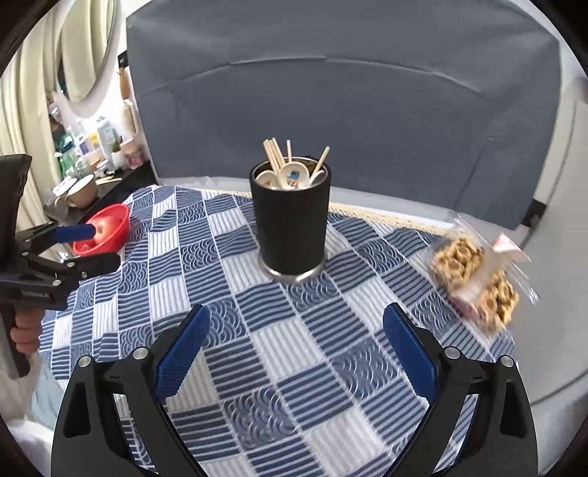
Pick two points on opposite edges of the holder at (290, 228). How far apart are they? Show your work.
True span ~ 9.7 cm
Edges: (256, 220), (326, 224)
Apparent span = sqrt((326 - 256)**2 + (224 - 220)**2) = 70 px
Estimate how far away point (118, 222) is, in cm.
39.7
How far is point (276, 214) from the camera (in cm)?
27.3
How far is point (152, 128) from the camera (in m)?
0.539
